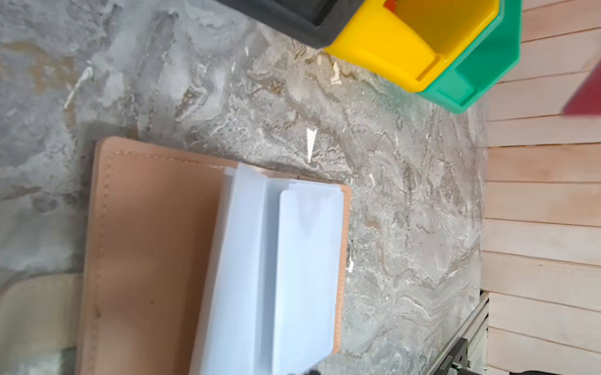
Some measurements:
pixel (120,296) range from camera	0.114m.
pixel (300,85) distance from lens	0.193m.
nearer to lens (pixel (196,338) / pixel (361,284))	Pixel (196,338).
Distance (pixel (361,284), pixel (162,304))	0.168m.
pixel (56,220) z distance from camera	0.104m.
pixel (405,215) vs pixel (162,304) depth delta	0.197m.
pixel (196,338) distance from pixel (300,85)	0.132m.
